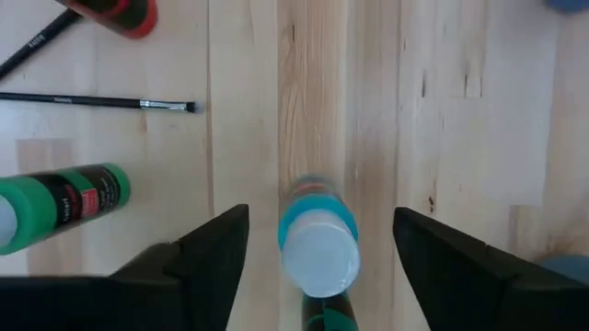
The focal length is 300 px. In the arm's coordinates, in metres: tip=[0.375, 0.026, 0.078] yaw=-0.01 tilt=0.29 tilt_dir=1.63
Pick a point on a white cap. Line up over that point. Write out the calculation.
White cap: at (317, 244)
Spot straight below the gripper: (323, 217)
Offset right in the picture ≈ -0.003 m
Offset up in the picture ≈ -0.009 m
Picture right, in the arm's axes = (cos(yaw), sin(yaw)) = (cos(-0.01), sin(-0.01)) = (1.000, -0.010)
Picture up, in the arm's axes = (-sin(yaw), cos(yaw)) = (0.010, 1.000)
Move = offset right * picture right + offset up * picture up = -0.003 * (1.000, -0.010) + (-0.009) * (0.010, 1.000) = (-0.003, -0.009) m
New position = tip + move = (0.375, 0.026) + (-0.003, -0.009) = (0.372, 0.017) m
Length of the move = sqrt((-0.003)^2 + (-0.009)^2) = 0.009 m
Lined up before the move (within 0.02 m)? 0.009 < 0.02, so yes
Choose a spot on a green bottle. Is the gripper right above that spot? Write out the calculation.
Green bottle: at (64, 202)
Spot straight below the gripper: (323, 217)
Offset right in the picture ≈ -0.126 m
Offset up in the picture ≈ -0.002 m
Picture right, in the arm's axes = (cos(yaw), sin(yaw)) = (cos(-0.01), sin(-0.01)) = (1.000, -0.010)
Picture up, in the arm's axes = (-sin(yaw), cos(yaw)) = (0.010, 1.000)
Move = offset right * picture right + offset up * picture up = -0.126 * (1.000, -0.010) + (-0.002) * (0.010, 1.000) = (-0.126, -0.001) m
New position = tip + move = (0.375, 0.026) + (-0.126, -0.001) = (0.249, 0.025) m
Length of the move = sqrt((-0.126)^2 + (-0.001)^2) = 0.126 m
Lined up (within 0.02 m)? 0.126 >= 0.02, so no
